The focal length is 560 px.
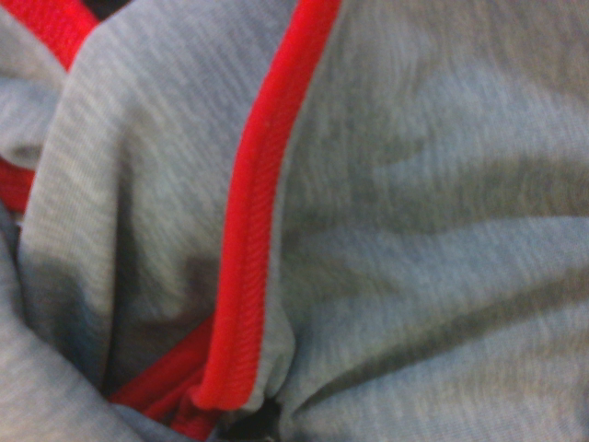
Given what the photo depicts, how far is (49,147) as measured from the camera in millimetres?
108

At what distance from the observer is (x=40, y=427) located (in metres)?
0.107

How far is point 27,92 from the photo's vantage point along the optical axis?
11.6cm

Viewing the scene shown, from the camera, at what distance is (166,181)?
0.110 m

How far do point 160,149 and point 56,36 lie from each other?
3.3 centimetres

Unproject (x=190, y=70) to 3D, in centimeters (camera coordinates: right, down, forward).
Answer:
(-2.0, -2.9, 10.7)

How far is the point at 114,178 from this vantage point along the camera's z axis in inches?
4.28

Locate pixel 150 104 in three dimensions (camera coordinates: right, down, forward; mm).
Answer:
(-27, -22, 105)

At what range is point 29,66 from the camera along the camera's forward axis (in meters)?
0.117

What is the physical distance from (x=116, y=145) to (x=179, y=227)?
2.0cm

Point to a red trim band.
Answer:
(253,230)

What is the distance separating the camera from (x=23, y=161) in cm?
11.5

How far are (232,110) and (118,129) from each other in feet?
0.072

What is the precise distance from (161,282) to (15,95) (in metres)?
0.049

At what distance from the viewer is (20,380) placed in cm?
10.4
